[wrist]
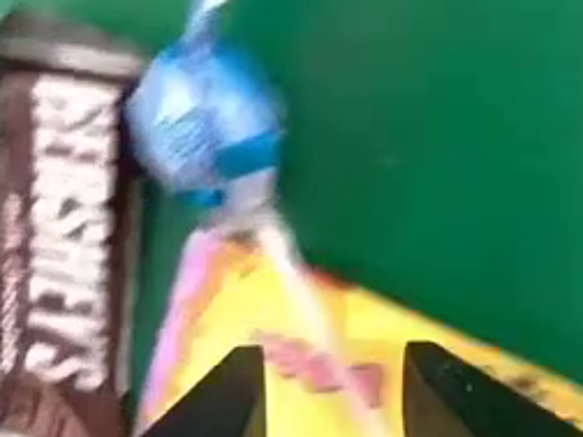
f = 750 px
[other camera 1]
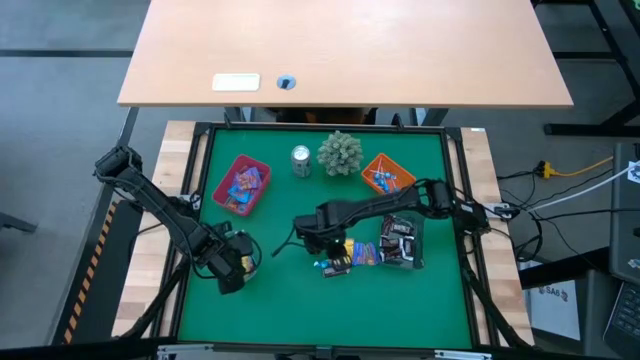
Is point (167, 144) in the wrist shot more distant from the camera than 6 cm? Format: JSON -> {"answer": true}
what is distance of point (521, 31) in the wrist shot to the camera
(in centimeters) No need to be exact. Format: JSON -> {"answer_cm": 11}
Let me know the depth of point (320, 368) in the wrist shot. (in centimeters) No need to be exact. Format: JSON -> {"answer_cm": 12}
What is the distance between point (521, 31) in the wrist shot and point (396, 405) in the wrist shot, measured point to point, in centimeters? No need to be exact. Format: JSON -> {"answer_cm": 6}
